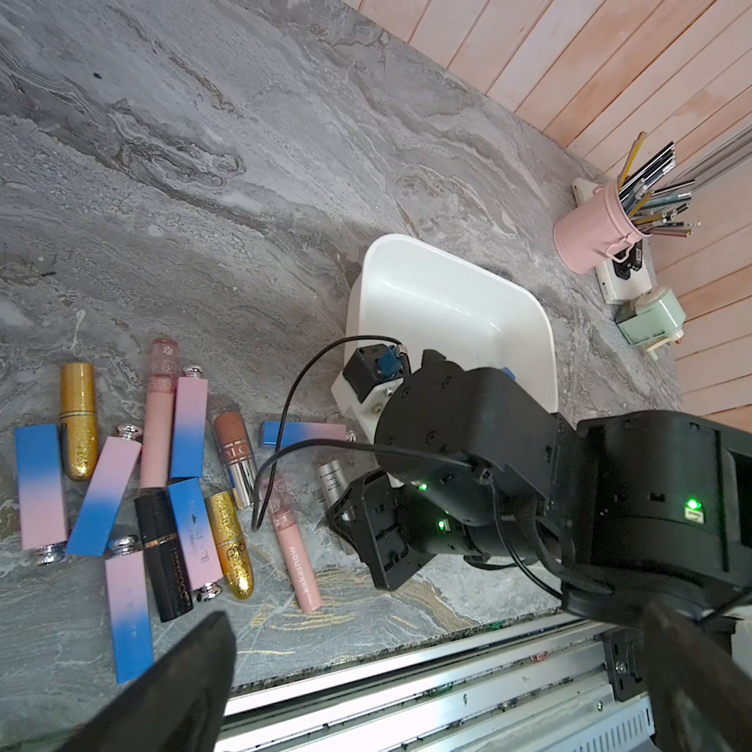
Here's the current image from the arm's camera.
The distance from the fingertips to the gold tube at (79,418) is 29.6 cm.
The gap from the gripper tips to the pale pink tube at (284,515) is around 26.6 cm.
